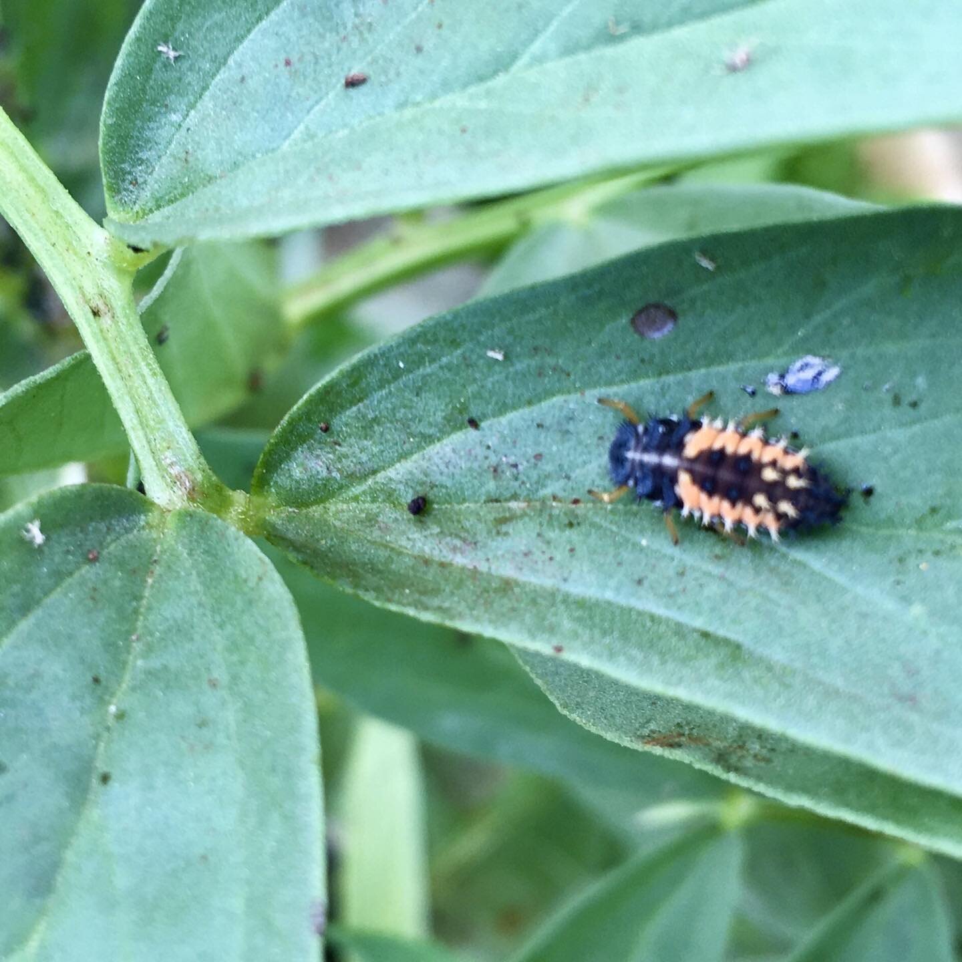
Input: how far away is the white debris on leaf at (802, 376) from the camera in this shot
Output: 6.2 centimetres
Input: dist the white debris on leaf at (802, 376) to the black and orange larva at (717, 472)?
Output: 0.7 centimetres
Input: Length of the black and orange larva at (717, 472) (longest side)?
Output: 1.0 centimetres
